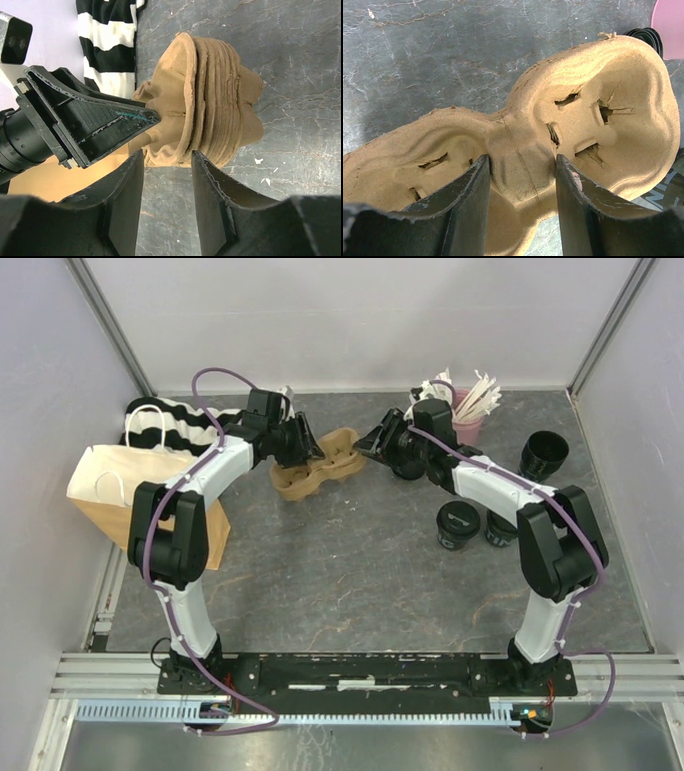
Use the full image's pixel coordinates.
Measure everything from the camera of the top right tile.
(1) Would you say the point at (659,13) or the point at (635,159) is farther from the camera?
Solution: point at (659,13)
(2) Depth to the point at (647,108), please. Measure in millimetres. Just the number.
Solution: 152
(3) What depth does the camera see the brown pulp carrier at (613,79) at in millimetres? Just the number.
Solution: 165
